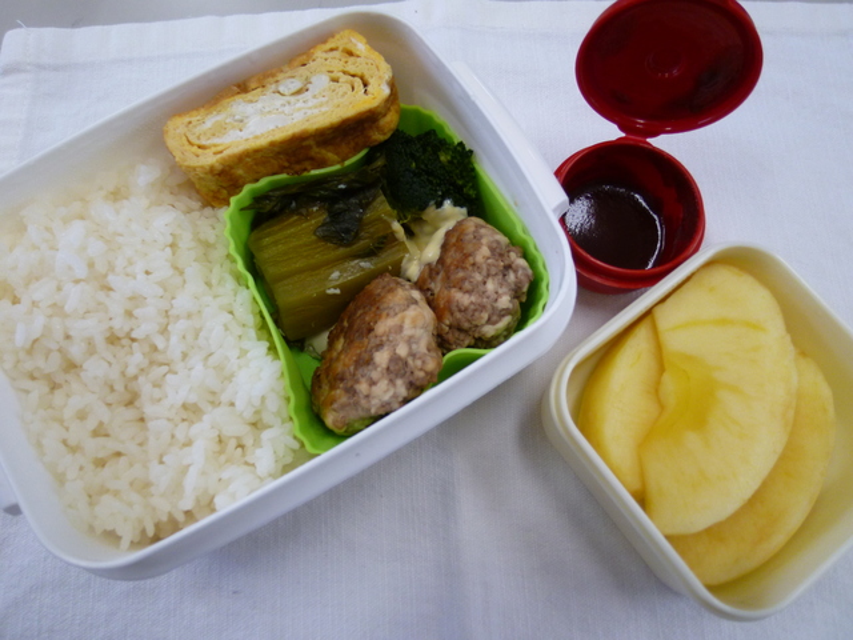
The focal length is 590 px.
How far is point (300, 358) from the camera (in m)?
0.194
